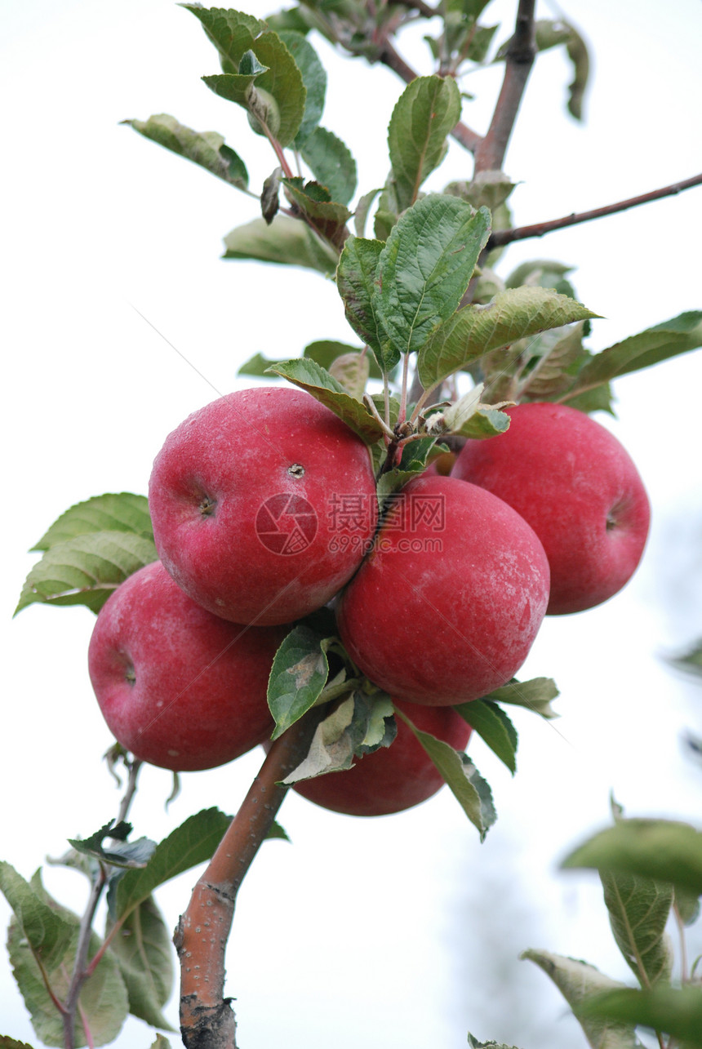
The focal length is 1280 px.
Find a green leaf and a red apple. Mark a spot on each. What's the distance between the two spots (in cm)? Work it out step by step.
Green leaf: at (493, 330), depth ≈ 41.3 cm
Red apple: at (263, 504), depth ≈ 40.1 cm
Offset across the image ≈ 9.3 cm
Depth offset = 41.3 - 40.1 = 1.2 cm
Distance = √(offset across the image² + depth offset²) = √(9.3² + 1.2²) = 9.4 cm
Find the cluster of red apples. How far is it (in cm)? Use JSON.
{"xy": [379, 580], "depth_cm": 42.2}
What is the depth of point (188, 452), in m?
0.416
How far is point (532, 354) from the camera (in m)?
0.512
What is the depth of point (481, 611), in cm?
41.0
